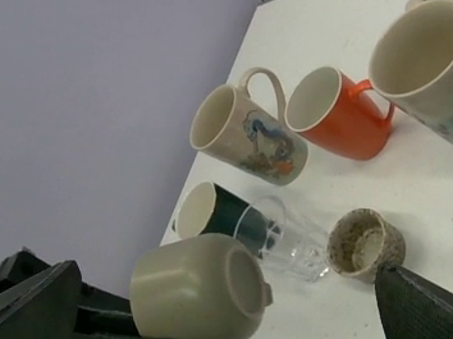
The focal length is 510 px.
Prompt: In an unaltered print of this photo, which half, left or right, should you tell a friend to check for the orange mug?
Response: Right.

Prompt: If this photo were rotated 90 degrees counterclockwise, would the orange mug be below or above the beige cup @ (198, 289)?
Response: Above.

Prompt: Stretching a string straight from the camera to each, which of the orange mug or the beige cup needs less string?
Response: The beige cup.

